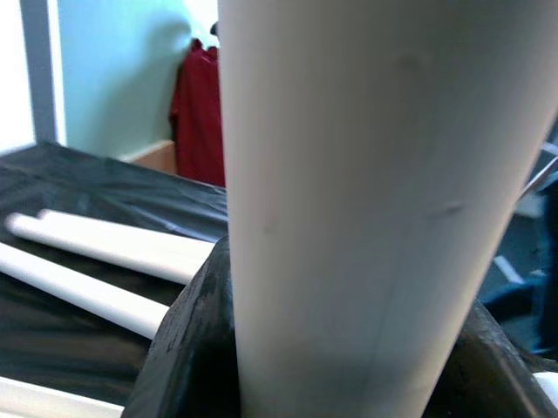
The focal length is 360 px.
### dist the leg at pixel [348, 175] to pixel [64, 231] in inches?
19.7

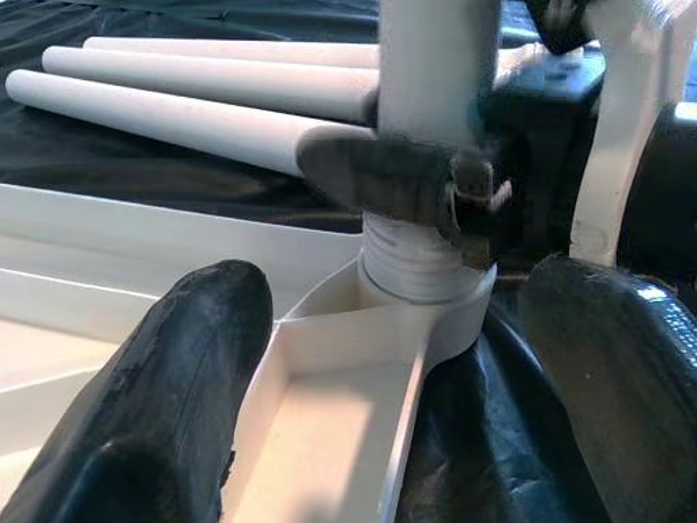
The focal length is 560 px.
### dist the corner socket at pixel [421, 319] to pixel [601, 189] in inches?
3.6

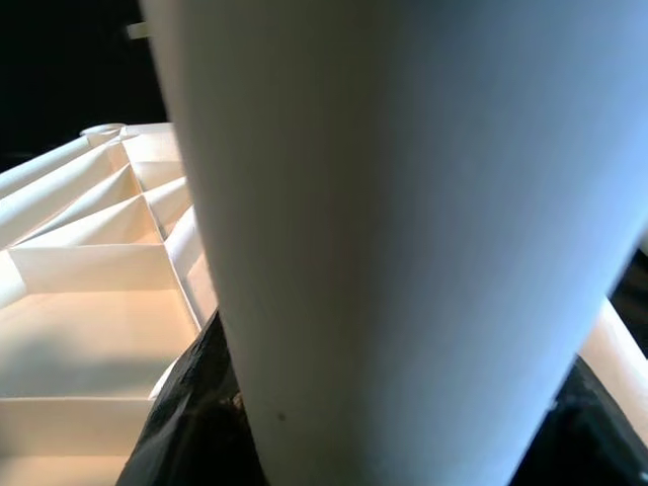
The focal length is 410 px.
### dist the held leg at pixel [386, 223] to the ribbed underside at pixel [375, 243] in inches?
0.1

